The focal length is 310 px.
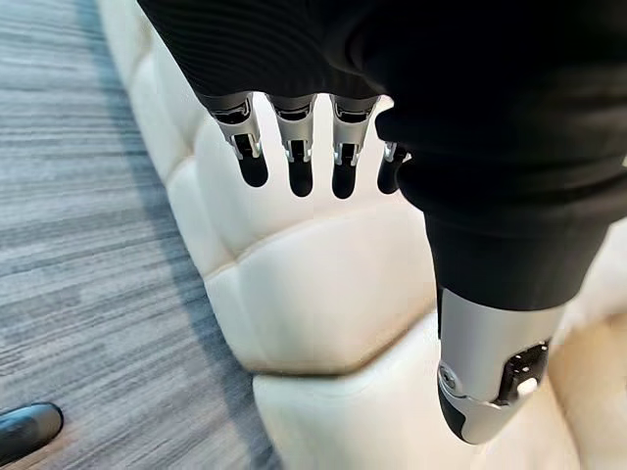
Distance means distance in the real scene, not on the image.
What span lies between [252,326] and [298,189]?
33.1 centimetres

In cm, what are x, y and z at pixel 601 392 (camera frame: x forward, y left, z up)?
(67.0, -62.2, -31.1)

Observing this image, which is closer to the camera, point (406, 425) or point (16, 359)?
point (406, 425)

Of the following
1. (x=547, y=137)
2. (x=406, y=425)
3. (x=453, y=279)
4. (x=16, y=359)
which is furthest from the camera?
(x=16, y=359)

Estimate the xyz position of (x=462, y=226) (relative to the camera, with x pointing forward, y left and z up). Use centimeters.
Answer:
(5.9, -2.8, 0.5)

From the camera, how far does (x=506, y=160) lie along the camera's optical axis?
49mm

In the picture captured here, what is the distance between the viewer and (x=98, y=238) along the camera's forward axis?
0.56 m

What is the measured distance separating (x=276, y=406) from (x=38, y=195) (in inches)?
21.37

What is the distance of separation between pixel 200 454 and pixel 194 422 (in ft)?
0.19

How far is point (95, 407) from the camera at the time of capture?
49.2cm

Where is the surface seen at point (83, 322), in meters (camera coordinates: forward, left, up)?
(0.512, 0.395, -0.118)

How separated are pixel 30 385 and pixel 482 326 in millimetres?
631

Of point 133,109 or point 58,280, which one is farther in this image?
point 133,109

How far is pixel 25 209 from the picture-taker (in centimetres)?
51.1

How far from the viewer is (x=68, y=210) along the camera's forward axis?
1.785 ft

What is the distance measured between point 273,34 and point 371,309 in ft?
1.13

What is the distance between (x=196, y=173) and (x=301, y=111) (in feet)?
1.35

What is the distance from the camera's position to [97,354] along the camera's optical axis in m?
0.51

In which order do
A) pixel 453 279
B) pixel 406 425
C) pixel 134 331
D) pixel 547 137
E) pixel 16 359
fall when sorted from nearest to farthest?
pixel 547 137 → pixel 453 279 → pixel 406 425 → pixel 16 359 → pixel 134 331

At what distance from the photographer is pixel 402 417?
0.37m

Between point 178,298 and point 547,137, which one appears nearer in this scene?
point 547,137

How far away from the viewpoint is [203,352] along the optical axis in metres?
0.61

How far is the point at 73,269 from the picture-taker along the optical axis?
1.723 feet
